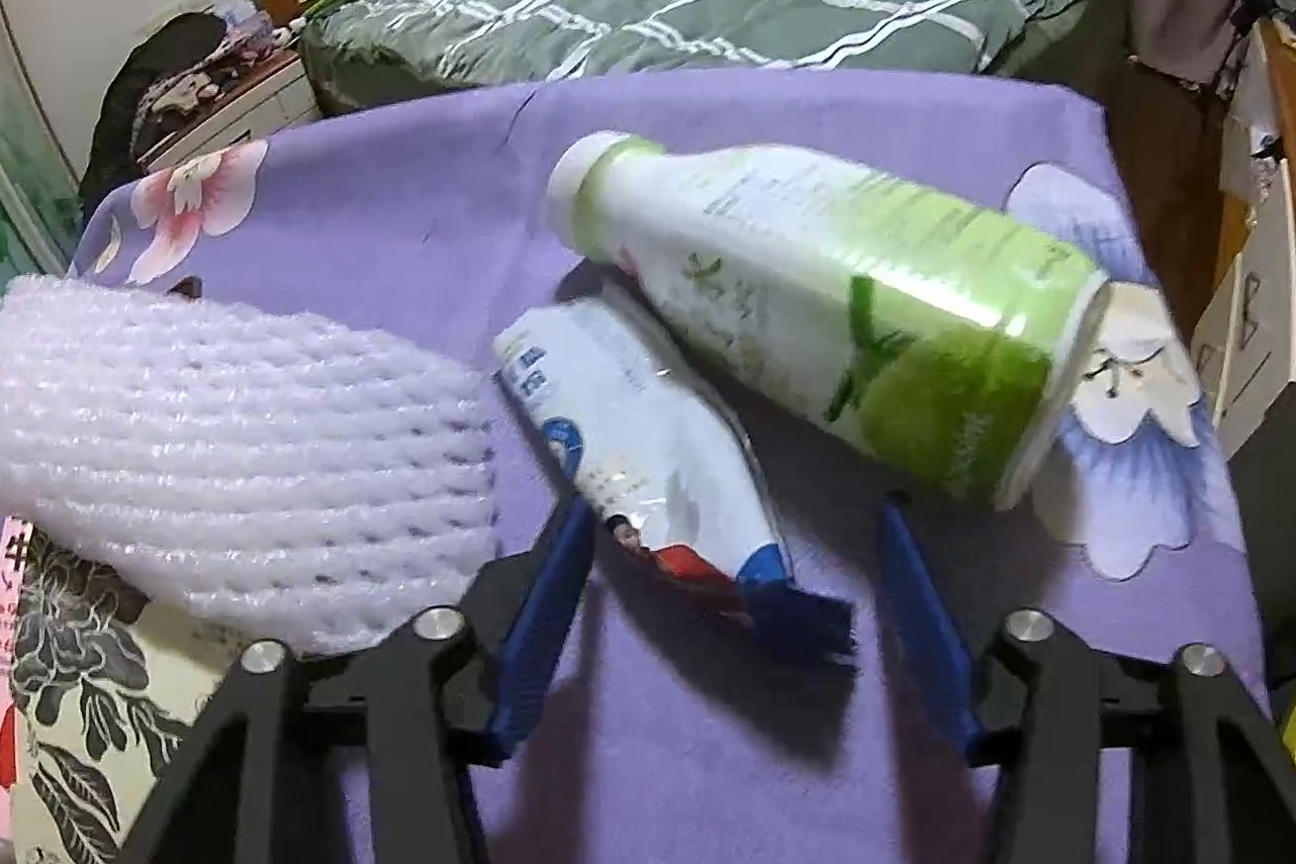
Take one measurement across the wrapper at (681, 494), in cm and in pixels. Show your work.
True size: about 3.2 cm
Edge pixels: (621, 542), (748, 441)
Apparent size = sqrt((748 - 621)^2 + (542 - 441)^2) = 162 px
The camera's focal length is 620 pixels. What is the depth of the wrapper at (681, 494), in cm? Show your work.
Distance from the camera = focal length * true size / apparent size = 620 * 3.2 / 162 = 12.2 cm
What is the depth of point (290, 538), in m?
0.092
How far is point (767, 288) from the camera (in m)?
0.122
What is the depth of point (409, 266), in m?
0.205
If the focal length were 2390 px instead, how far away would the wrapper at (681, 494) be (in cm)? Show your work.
Distance from the camera = focal length * true size / apparent size = 2390 * 3.2 / 162 = 47.2 cm
